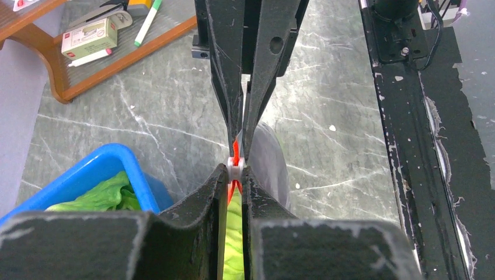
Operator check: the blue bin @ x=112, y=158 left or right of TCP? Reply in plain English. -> For alignment with the blue bin @ x=112, y=158, the direction of travel is left.
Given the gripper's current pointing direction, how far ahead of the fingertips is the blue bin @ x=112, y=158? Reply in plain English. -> Depth-wise, along the approach, the blue bin @ x=112, y=158 lies in front of the fingers by 11.5 centimetres.
